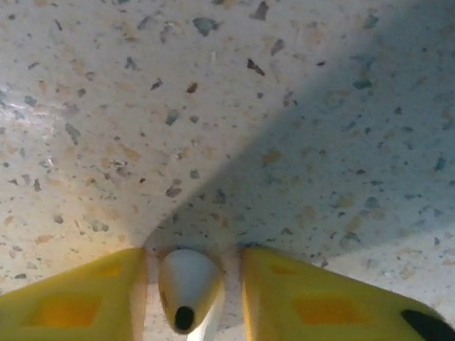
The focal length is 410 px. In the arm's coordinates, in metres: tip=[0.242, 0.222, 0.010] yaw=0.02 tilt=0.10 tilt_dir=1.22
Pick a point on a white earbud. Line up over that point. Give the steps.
White earbud: pixel (187, 283)
Going straight down, the gripper lands at: (193, 270)
Offset right in the picture ≈ -0.002 m
Offset up in the picture ≈ 0.004 m
Picture right, in the arm's axes = (cos(yaw), sin(yaw)) = (cos(0.02), sin(0.02)) = (1.000, 0.020)
Picture up, in the arm's axes = (-sin(yaw), cos(yaw)) = (-0.020, 1.000)
Move = offset right × picture right + offset up × picture up = -0.002 × (1.000, 0.020) + 0.004 × (-0.020, 1.000) = (-0.002, 0.004) m
Goal = tip + move = (0.242, 0.222) + (-0.002, 0.004) = (0.240, 0.226) m
Distance to move = √((-0.002)² + 0.004²) = 0.004 m
Lined up before moving (within 0.02 m)? 0.004 < 0.02, so yes
